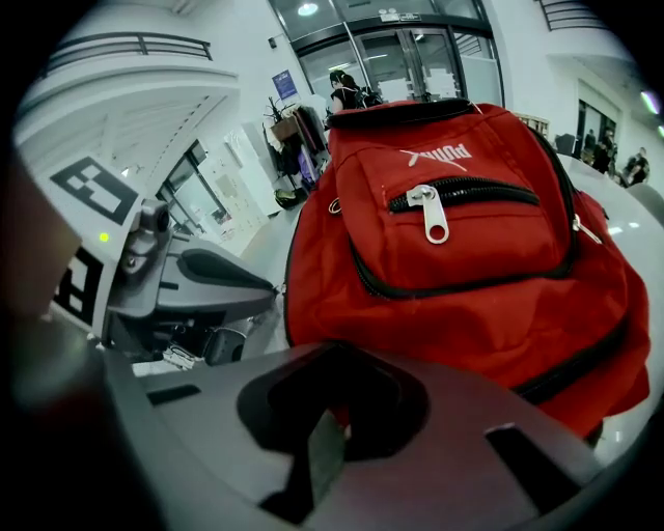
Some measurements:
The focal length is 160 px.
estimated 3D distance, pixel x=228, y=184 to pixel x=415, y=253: 339 centimetres
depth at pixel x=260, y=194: 248 centimetres
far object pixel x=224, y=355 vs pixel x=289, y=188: Pixel x=289, y=188
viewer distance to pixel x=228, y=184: 234 centimetres
